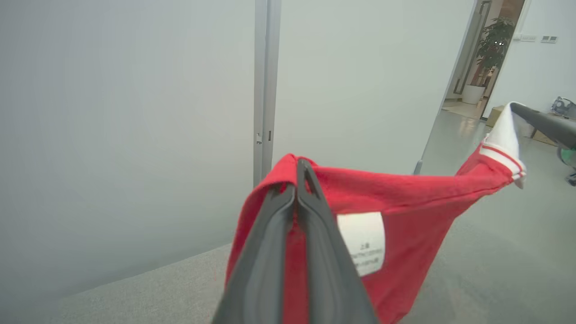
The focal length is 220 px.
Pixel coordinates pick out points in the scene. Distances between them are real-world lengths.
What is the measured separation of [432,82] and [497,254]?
0.823 m

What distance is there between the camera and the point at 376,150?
3.373ft

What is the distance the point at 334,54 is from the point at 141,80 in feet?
1.841

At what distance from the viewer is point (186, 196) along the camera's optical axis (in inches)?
24.71

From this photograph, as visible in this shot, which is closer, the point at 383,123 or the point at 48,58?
the point at 48,58

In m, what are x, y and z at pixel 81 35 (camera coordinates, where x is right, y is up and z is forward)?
(-0.397, 0.229, 0.402)

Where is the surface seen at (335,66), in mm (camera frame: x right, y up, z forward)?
(165, 298, 742)

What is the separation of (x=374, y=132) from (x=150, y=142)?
0.847m

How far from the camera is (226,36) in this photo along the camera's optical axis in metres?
0.537

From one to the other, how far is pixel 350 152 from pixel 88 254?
0.922 metres

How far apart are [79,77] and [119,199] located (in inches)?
11.43

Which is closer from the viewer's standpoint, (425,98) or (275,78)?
(275,78)

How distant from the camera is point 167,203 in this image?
605 millimetres

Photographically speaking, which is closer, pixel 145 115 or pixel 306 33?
pixel 145 115

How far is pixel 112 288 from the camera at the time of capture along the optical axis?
34.3cm

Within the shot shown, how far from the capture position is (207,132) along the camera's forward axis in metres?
0.595

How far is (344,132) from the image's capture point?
87.7 cm

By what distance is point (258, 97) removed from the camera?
63.9cm

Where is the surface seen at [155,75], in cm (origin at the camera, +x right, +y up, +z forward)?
(-29.8, 17.9, 49.0)

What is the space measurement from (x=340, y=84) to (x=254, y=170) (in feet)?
1.405

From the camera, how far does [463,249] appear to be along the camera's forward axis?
20.20 inches

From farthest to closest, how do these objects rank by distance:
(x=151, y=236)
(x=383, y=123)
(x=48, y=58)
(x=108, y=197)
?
(x=383, y=123) → (x=151, y=236) → (x=108, y=197) → (x=48, y=58)

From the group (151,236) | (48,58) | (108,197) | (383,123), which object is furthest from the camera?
(383,123)
